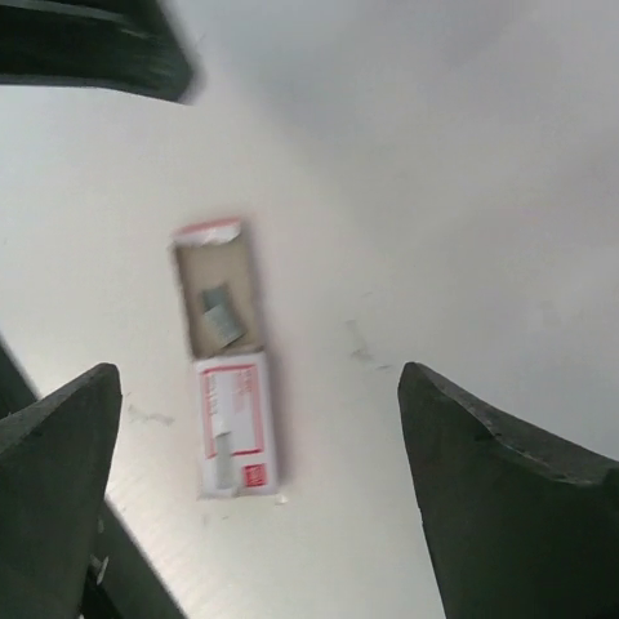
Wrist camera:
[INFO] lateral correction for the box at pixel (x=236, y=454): left
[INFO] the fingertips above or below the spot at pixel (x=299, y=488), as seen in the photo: above
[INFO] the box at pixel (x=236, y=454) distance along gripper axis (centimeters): 3
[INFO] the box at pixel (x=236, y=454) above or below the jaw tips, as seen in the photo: below
